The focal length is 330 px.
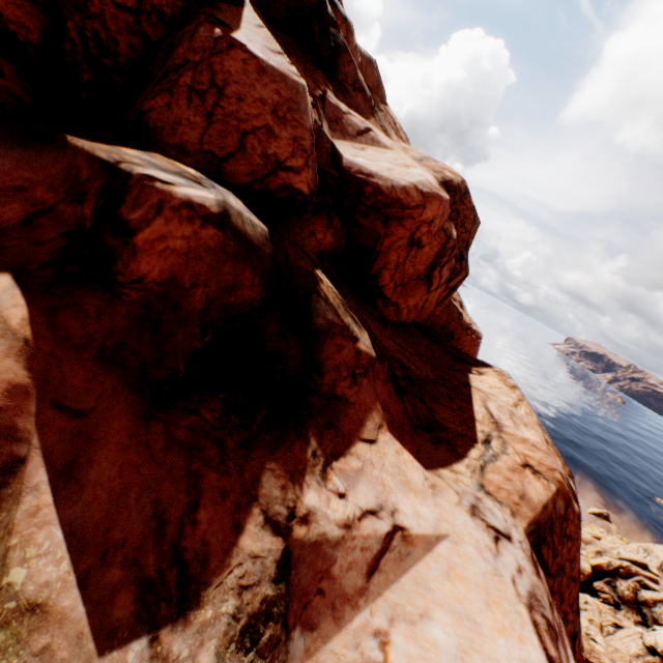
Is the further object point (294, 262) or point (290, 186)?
point (290, 186)

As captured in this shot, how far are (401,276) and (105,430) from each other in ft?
40.2

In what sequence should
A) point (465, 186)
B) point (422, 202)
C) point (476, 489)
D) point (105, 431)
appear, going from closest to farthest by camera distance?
point (105, 431) → point (476, 489) → point (422, 202) → point (465, 186)

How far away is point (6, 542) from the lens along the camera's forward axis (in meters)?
3.83

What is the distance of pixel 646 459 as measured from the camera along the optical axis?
7975 cm

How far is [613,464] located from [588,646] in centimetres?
5769

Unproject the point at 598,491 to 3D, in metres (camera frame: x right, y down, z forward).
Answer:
(40.49, 24.29, 50.31)

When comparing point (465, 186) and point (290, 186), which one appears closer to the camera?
point (290, 186)

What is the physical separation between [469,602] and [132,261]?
9.85m

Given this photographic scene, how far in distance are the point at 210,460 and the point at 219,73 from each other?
970 cm

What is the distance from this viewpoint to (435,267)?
645 inches

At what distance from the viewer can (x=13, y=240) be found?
5.34m

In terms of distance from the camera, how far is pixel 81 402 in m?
5.32

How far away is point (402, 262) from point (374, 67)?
2430 cm

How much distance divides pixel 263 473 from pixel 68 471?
3.17 m

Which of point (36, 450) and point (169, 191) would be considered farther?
point (169, 191)

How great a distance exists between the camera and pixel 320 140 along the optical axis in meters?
11.9

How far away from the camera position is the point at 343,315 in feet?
31.7

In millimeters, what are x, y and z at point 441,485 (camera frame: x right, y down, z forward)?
(3047, 4249, 9156)

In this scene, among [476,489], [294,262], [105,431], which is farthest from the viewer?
[476,489]

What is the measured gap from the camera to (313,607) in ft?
20.4

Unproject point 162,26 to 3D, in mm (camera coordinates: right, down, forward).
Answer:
(-4874, -8779, 9539)

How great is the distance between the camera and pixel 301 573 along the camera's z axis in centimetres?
630
